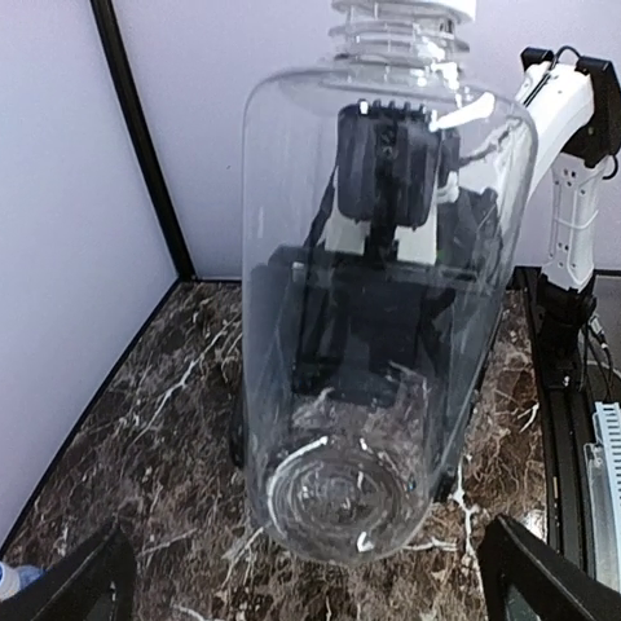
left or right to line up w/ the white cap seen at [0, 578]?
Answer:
Left
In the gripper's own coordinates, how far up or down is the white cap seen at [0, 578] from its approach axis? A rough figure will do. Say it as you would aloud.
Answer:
Twenty-three centimetres down
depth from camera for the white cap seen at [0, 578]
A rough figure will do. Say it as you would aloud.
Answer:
Twenty-seven centimetres
